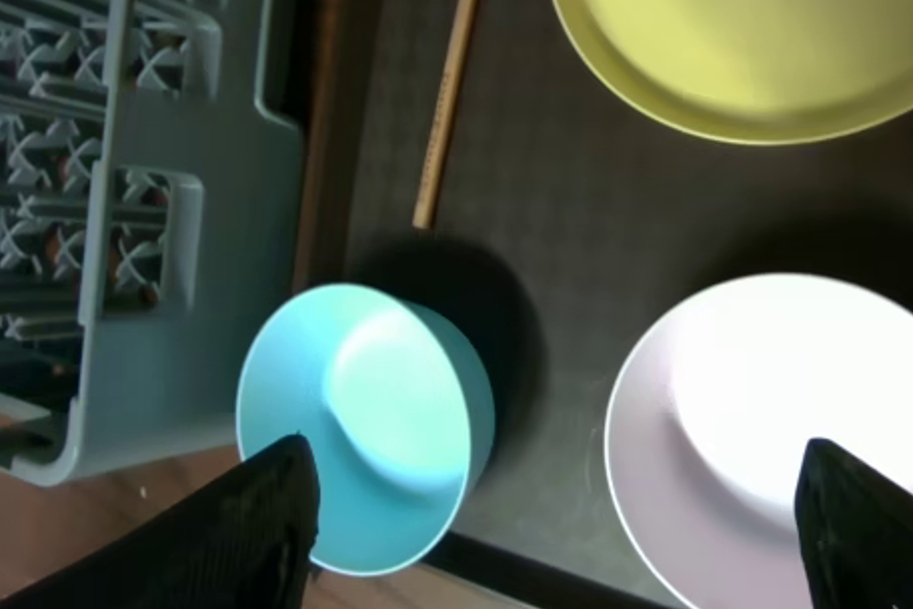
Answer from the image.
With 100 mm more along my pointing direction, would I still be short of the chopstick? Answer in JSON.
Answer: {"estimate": true}
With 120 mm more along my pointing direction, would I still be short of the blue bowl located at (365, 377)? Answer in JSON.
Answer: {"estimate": true}
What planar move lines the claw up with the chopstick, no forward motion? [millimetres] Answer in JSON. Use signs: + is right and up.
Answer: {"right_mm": -39, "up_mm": 55}
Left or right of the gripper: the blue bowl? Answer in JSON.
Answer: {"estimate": "left"}
